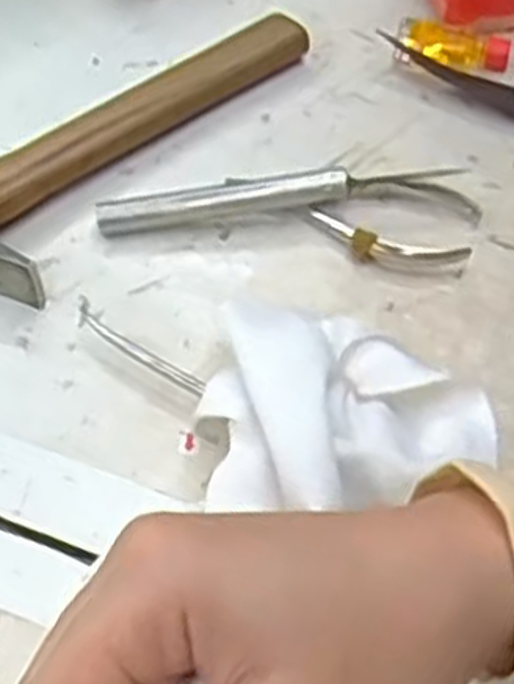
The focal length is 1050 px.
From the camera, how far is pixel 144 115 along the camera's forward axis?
44.5 centimetres

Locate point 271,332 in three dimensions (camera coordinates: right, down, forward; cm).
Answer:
(0.5, -0.3, 35.6)

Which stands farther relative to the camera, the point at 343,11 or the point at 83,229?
the point at 343,11

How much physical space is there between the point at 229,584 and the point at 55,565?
13.0 cm

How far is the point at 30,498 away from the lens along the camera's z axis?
0.350 metres

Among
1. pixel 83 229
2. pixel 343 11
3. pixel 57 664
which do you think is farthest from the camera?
pixel 343 11

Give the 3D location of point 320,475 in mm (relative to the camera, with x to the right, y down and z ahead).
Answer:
(20, 41, 321)

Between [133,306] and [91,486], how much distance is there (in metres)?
0.082

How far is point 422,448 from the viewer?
0.332m

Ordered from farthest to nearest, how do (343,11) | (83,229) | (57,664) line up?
1. (343,11)
2. (83,229)
3. (57,664)

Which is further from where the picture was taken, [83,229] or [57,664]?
[83,229]

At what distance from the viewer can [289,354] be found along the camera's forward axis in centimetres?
34.6

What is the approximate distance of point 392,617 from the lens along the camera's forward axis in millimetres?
222

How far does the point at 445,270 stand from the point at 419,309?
0.073 ft

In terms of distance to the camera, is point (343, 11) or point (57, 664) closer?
point (57, 664)

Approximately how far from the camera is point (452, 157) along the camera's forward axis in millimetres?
452

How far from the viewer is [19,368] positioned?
15.18 inches

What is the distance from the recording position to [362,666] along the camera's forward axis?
0.717ft

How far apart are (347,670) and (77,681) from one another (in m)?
0.057

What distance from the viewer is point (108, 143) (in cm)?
43.9

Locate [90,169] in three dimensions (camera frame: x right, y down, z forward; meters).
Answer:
(-0.069, -0.071, 0.437)

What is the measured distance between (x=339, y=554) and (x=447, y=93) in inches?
12.02

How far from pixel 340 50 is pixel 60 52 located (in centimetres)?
13.2
